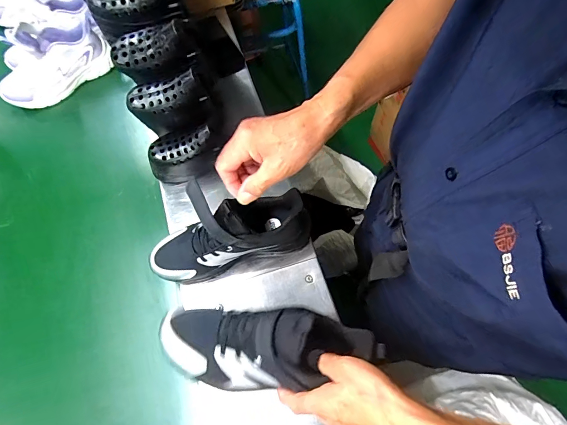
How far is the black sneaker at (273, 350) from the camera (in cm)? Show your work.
Edge pixels: (163, 348), (385, 348)
Real size across the line of sight ≈ 26.3 cm
Apparent size = 385 - 163 = 222 px
Focal length ≈ 340 px
Distance from the camera = focal length * real size / apparent size = 340 * 26.3 / 222 = 40.3 cm
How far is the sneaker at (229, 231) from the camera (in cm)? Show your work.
Edge pixels: (169, 235), (305, 245)
Real size across the line of sight ≈ 21.4 cm
Apparent size = sqrt((305 - 169)^2 + (245 - 235)^2) = 136 px
Distance from the camera = focal length * real size / apparent size = 340 * 21.4 / 136 = 53.5 cm
